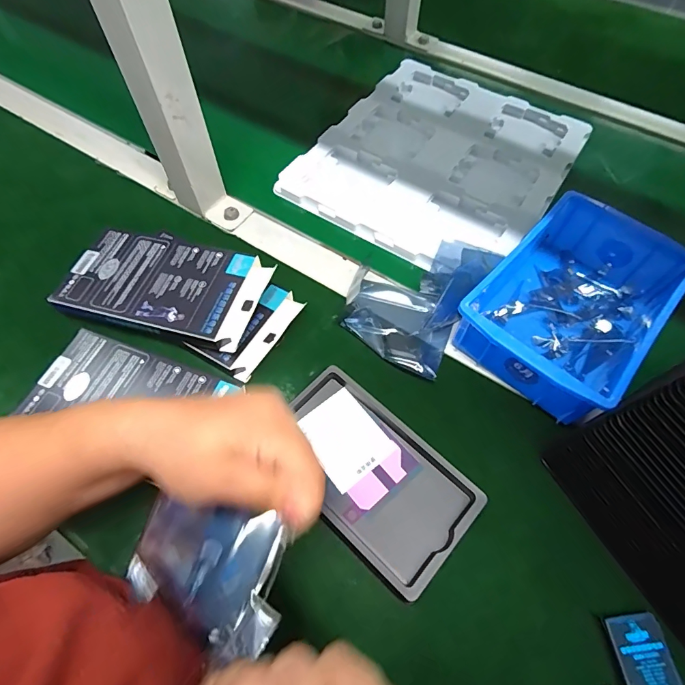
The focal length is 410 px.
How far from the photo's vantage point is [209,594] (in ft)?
0.742

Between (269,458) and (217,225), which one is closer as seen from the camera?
(269,458)

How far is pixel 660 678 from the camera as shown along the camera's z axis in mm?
263

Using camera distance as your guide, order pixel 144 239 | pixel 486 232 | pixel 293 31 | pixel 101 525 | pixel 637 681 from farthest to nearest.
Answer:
1. pixel 293 31
2. pixel 486 232
3. pixel 144 239
4. pixel 101 525
5. pixel 637 681

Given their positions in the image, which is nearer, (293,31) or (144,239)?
(144,239)

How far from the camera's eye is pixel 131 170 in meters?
0.505

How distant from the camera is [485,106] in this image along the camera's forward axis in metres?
0.560

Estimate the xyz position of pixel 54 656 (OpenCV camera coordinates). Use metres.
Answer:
(-0.133, 0.145, 0.191)

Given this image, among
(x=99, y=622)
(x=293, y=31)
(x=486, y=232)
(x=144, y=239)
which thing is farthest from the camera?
(x=293, y=31)

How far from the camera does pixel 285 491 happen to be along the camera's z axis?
8.45 inches

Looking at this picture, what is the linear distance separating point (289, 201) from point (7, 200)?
0.323m

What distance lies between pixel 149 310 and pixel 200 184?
0.171m

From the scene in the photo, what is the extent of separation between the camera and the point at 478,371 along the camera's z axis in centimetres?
37.8

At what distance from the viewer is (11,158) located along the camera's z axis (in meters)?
0.506

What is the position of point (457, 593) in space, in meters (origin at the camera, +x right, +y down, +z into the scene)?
(0.082, 0.179, 0.294)

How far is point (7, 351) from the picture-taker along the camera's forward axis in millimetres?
373

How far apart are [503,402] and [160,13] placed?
16.56 inches

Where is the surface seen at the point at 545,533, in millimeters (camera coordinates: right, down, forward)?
(153, 145, 312)

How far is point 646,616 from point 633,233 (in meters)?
0.321

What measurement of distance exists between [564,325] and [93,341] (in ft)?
1.415

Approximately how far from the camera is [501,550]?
311mm

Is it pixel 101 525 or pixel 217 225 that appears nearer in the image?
pixel 101 525

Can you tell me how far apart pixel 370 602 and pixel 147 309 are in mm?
291
